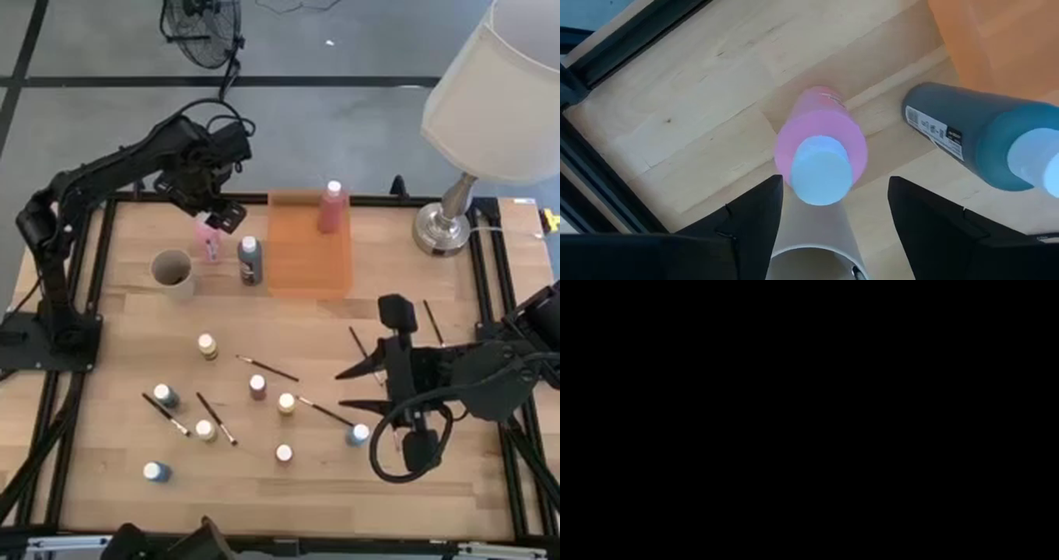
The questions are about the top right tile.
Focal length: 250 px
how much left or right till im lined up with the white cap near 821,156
Left 0.6 centimetres.
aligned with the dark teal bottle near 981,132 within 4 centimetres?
No.
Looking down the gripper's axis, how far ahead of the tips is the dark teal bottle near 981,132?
3.1 centimetres.
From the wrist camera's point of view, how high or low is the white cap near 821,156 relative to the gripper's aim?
Up 1.5 centimetres.
